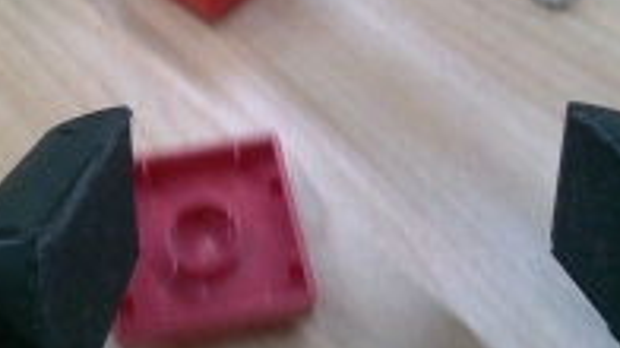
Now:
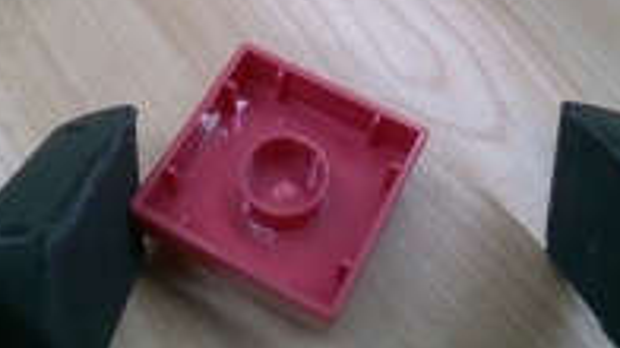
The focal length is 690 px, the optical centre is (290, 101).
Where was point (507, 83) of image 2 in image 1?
[326, 183]
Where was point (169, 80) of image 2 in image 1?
hidden
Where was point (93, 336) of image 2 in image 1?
on the gripper
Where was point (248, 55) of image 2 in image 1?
hidden
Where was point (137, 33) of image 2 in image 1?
out of view
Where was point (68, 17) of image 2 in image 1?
out of view
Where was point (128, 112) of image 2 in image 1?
on the gripper
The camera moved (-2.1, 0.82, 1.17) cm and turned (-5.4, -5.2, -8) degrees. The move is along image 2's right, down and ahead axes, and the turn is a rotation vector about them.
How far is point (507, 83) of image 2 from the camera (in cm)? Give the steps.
Match in image 1: (326, 183)
Lens distortion: small
Without the rotation = (326, 183) rotated by (5.4, 5.2, 8) degrees = (381, 127)
Disparity in x = 381 - 507 = -126 px
Pixels from centre = 381 - 290 = 91 px
Depth = (focal length * move right - pixels from centre * move ahead) / disparity = (690 * (-2.1) - 91 * 1.17) / (-126) = (-1449 - 106.47) / (-126) = -1555.47 / (-126) = 12.3 cm
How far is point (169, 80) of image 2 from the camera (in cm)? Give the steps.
Match in image 1: hidden, so can't triangulate
Estimated depth: about 12.0 cm
